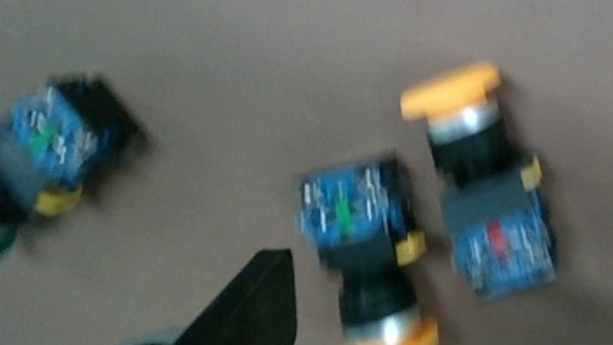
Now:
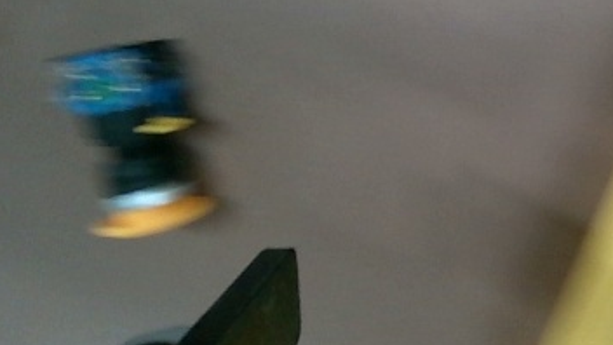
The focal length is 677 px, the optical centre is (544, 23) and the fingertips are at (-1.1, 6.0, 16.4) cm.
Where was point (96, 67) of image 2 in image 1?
[331, 186]
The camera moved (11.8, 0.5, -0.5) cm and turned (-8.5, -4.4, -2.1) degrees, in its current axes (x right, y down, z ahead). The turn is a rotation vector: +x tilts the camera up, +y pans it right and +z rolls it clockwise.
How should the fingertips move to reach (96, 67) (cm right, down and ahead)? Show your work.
Same point in image 1: (331, 186)
Lens distortion: small
Corrected for the turn = (331, 186) rotated by (8.5, 4.4, 2.1) degrees = (387, 74)
Shift in x = 387 - 96 = 291 px
Pixels from centre = 387 - 544 = -157 px
Depth = (focal length * move right - pixels from centre * move ahead) / shift = (677 * 11.8 - (-157) * (-0.5)) / 291 = (7988.6 - 78.5) / 291 = 7910.1 / 291 = 27.2 cm
Right of the camera: about -18.2 cm
Down from the camera: about 1.8 cm
Offset = (right, down, depth) - fingertips = (-18.2, 1.8, 27.2) - (-1.1, 6.0, 16.4) = (-17.1, -4.2, 10.8) cm
Would closing now pinch that exact spot? no
